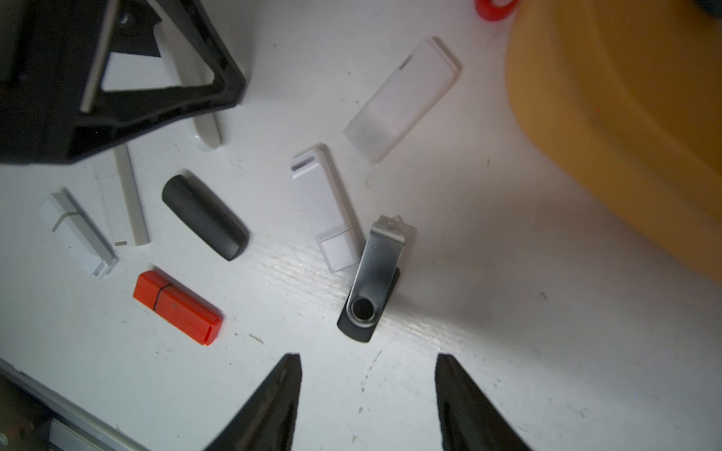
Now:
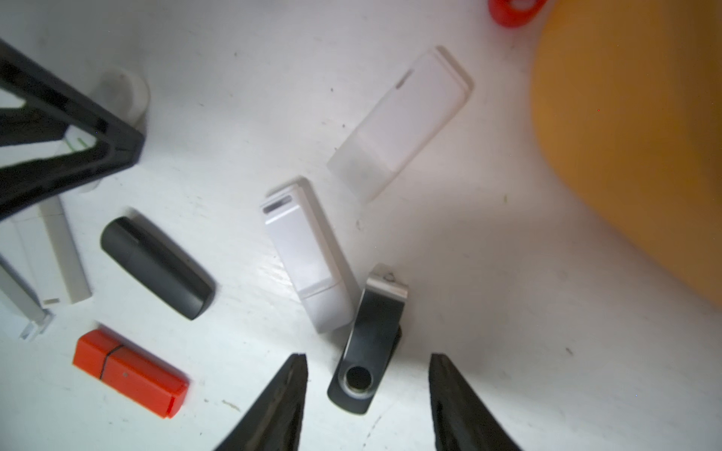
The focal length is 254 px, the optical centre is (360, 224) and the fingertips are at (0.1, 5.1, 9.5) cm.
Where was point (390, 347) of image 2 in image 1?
[390, 284]
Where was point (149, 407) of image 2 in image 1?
[191, 335]
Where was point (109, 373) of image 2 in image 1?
[161, 305]
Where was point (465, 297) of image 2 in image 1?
[453, 245]
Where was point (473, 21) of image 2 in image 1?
[462, 17]
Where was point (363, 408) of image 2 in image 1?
[367, 337]
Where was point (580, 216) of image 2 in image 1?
[552, 177]
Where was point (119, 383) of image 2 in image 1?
[168, 313]
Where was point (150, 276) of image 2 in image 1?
[198, 223]
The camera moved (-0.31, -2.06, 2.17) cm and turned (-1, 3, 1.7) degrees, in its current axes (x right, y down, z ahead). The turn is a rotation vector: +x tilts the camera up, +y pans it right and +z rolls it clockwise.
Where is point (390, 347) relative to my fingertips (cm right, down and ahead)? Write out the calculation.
In image 1: (390, 284)
Lens distortion: small
Without the rotation = (390, 284) rotated by (1, -3, -1.7) degrees = (378, 278)
Parallax in y = 278 − 347 = -69 px
Pixels from centre = 278 − 224 = 54 px
Depth = (focal length × move down − pixels from centre × move ahead) / parallax = (254 × (-2.06) − 54 × 2.17) / (-69) = (-523.24 − 117.18) / (-69) = -640.42 / (-69) = 9.3 cm
Right of the camera ≈ 1.1 cm
Down from the camera ≈ 4.2 cm
Offset = (right, down, depth) − fingertips = (1.1, 4.2, 9.3) − (0.1, 5.1, 9.5) = (1.0, -0.9, -0.2) cm
Between the fingers? yes
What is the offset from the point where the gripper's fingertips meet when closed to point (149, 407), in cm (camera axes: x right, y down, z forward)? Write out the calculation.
In image 1: (191, 335)
Lens distortion: small
Without the rotation = (191, 335) rotated by (1, -3, -1.7) degrees = (176, 339)
Parallax in y = 339 − 407 = -68 px
Pixels from centre = 339 − 224 = 115 px
Depth = (focal length × move down − pixels from centre × move ahead) / parallax = (254 × (-2.06) − 115 × 2.17) / (-68) = (-523.24 − 249.55) / (-68) = -772.79 / (-68) = 11.4 cm
Right of the camera ≈ -9.5 cm
Down from the camera ≈ 7.7 cm
Offset = (right, down, depth) − fingertips = (-9.5, 7.7, 11.4) − (0.1, 5.1, 9.5) = (-9.6, 2.6, 1.9) cm
Between the fingers? no
